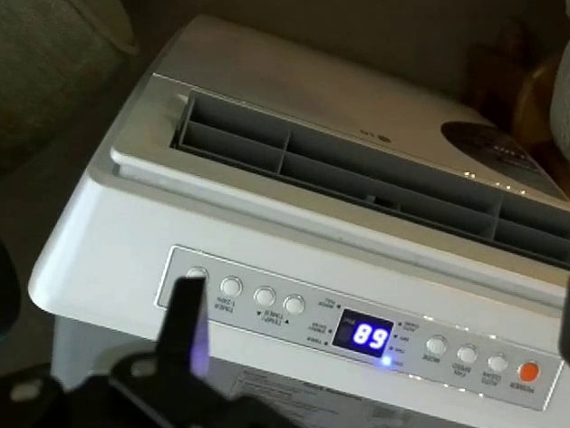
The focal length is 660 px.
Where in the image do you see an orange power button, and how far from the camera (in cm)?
(529, 372), 51.6 cm

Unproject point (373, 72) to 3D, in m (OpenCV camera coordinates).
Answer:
(0.153, -0.245, 1.155)

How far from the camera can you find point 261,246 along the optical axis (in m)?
0.477

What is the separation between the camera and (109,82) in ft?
2.029

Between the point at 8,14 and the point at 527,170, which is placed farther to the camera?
the point at 527,170

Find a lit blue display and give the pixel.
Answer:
(365, 333)

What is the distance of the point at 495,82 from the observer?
1.084m

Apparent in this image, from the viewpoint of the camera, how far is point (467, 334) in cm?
50.3

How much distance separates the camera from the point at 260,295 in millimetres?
484

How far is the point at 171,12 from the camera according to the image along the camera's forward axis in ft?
3.824

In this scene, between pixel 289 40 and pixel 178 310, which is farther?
pixel 289 40

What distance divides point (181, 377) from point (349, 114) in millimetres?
601

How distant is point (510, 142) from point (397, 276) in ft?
1.424

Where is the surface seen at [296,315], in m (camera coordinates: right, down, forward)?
(0.008, 0.074, 0.489)

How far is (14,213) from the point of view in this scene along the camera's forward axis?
0.963 meters

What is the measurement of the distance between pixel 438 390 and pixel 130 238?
259 millimetres

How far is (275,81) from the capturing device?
0.723m

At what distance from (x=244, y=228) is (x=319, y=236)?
0.193 feet

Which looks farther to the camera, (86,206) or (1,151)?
(1,151)
